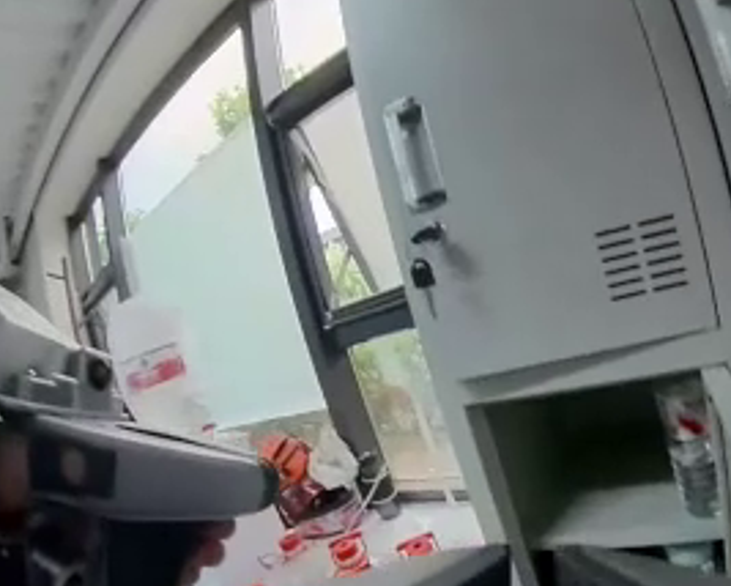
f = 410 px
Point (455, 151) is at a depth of 37cm.
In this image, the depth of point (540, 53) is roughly 32cm.
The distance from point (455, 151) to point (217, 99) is 209cm.
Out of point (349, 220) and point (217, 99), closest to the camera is point (349, 220).
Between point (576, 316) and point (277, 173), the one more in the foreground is point (576, 316).
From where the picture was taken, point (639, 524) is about 36cm away.
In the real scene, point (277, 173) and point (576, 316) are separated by 155cm, point to point.
